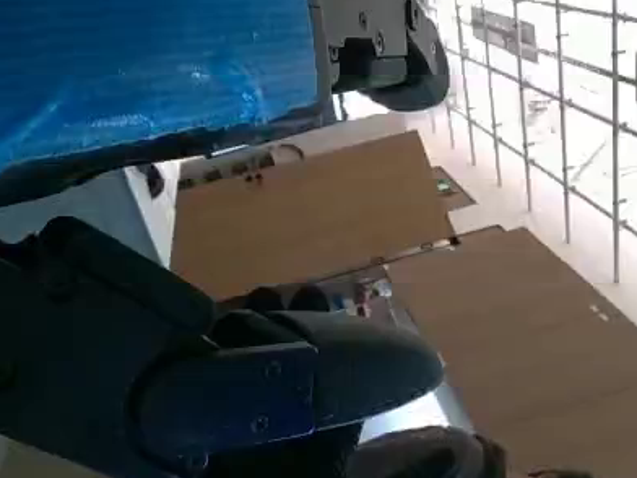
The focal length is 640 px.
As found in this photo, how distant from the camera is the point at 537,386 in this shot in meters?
2.41

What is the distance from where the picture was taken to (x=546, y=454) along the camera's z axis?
2.14 m

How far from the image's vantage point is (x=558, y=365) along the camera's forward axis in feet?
8.11

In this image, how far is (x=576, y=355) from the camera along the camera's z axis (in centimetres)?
249.3
